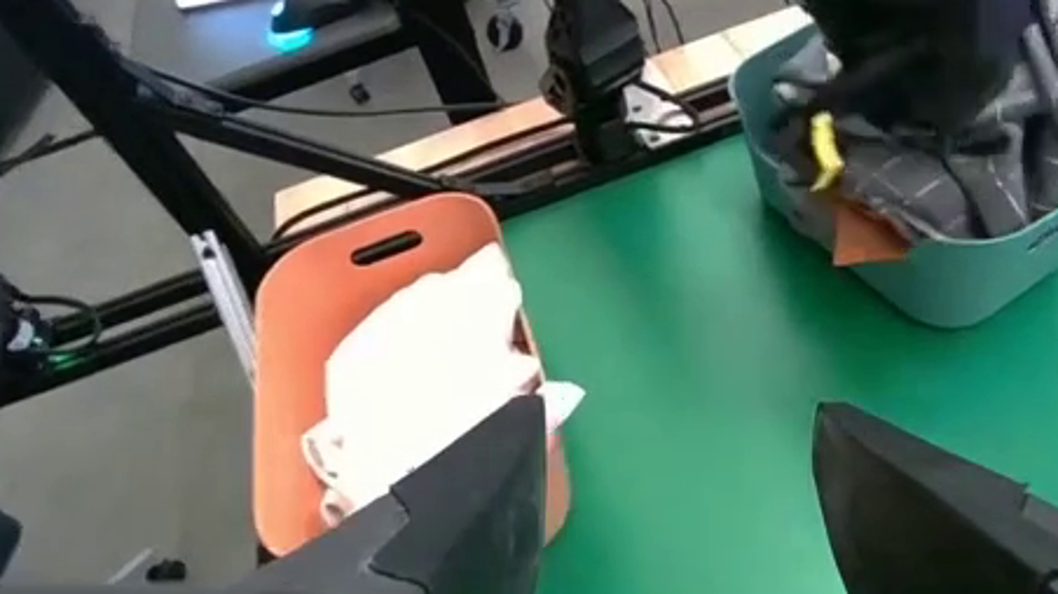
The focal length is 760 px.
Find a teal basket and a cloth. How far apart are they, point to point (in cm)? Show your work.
Teal basket: pixel (958, 279), depth ≈ 52.3 cm
Cloth: pixel (427, 368), depth ≈ 53.3 cm
Gap across the image ≈ 37.5 cm
Depth gap = 53.3 − 52.3 = 1.0 cm
Total distance = √(gap across the image² + depth gap²) = √(37.5² + 1.0²) = 37.5 cm
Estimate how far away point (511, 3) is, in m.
2.54
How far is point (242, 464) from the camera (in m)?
1.71
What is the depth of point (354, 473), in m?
0.49
